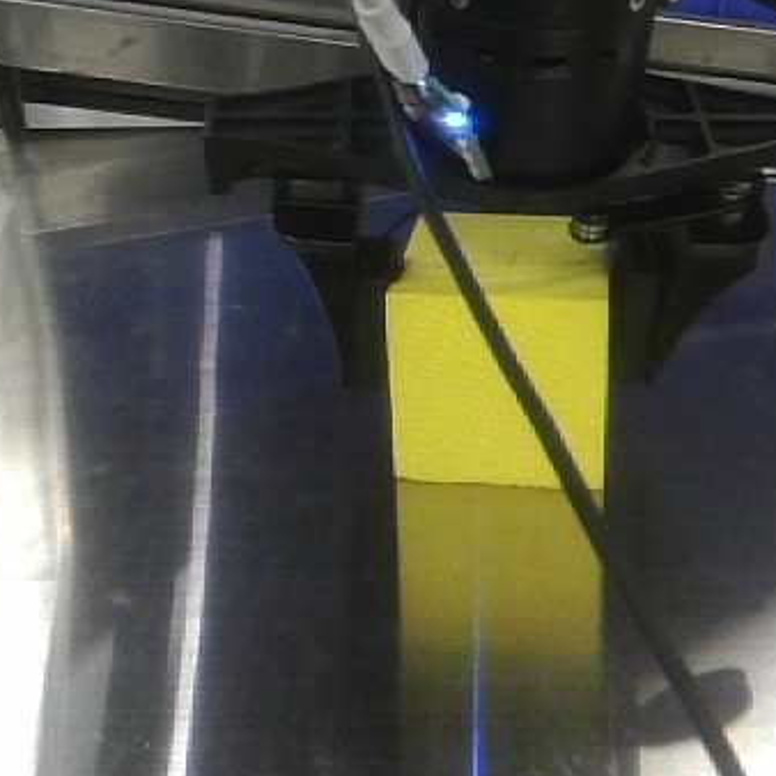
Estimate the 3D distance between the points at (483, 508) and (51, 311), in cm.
50.4
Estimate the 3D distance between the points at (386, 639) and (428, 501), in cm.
5.9
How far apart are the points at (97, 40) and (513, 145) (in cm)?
45.8
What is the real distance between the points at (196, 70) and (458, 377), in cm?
40.4
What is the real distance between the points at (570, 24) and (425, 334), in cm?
10.0
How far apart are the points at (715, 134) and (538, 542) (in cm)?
12.7
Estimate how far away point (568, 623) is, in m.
0.337
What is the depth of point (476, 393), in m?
0.313
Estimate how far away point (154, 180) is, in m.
0.675
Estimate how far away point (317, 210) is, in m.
0.293
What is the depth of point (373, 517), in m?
0.355
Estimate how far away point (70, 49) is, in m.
0.656
